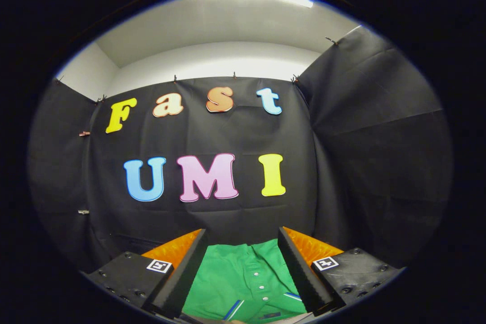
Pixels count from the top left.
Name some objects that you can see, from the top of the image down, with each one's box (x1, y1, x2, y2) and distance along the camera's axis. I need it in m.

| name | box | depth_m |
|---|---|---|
| black curtain | [87, 77, 316, 255] | 0.972 |
| pink letter M | [177, 153, 238, 202] | 0.885 |
| yellow letter I | [258, 154, 286, 197] | 0.917 |
| blue letter U | [124, 157, 166, 202] | 0.791 |

